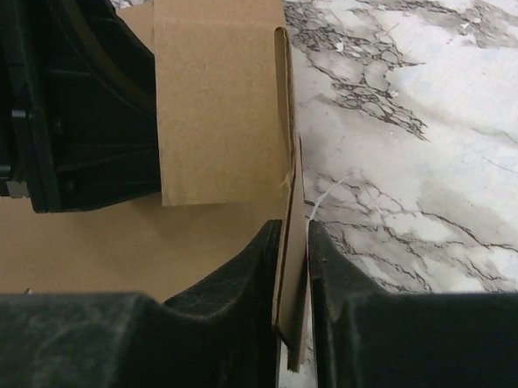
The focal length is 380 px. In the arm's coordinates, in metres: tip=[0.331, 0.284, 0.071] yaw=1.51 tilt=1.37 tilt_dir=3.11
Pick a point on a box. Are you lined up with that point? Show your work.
Box: at (146, 244)
Going straight down, the gripper lands at: (312, 267)
Offset right in the image ≈ -0.095 m
Offset up in the image ≈ 0.016 m
Image right, in the arm's axes = (cos(yaw), sin(yaw)) = (cos(1.51), sin(1.51)) = (0.061, 0.998)
Image up, in the arm's axes = (-sin(yaw), cos(yaw)) = (-0.998, 0.061)
Move = offset right * image right + offset up * image up = -0.095 * (0.061, 0.998) + 0.016 * (-0.998, 0.061) = (-0.022, -0.094) m
Target = tip + move = (0.331, 0.284) + (-0.022, -0.094) = (0.309, 0.190) m
Length of the move = sqrt((-0.022)^2 + (-0.094)^2) = 0.097 m
Lined up (within 0.02 m)? 0.097 >= 0.02, so no
